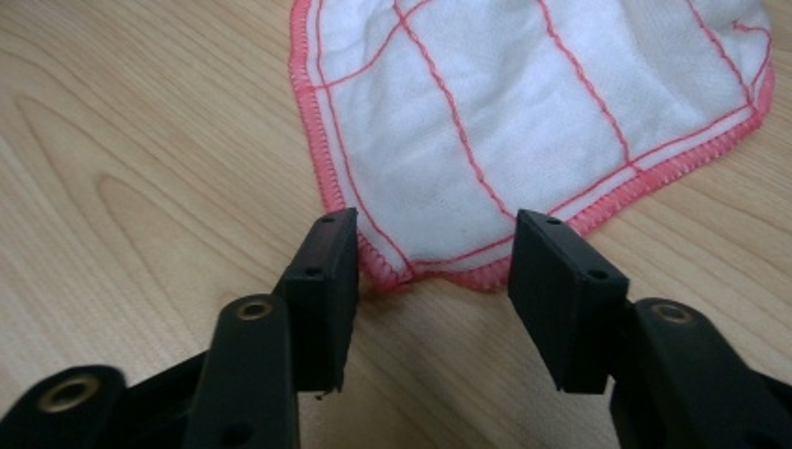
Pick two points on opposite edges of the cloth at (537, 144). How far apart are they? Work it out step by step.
True size: about 14.5 cm
Edges: (309, 144), (733, 144)
Size in pixels = 733 - 309 = 424 px
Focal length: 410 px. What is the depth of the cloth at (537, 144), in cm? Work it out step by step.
Depth = focal length * true size / size in pixels = 410 * 14.5 / 424 = 14.0 cm
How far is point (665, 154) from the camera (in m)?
0.13
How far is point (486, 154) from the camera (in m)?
0.13
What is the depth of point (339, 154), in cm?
13.4
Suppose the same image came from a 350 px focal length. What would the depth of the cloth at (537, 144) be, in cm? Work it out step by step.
Depth = focal length * true size / size in pixels = 350 * 14.5 / 424 = 12.0 cm
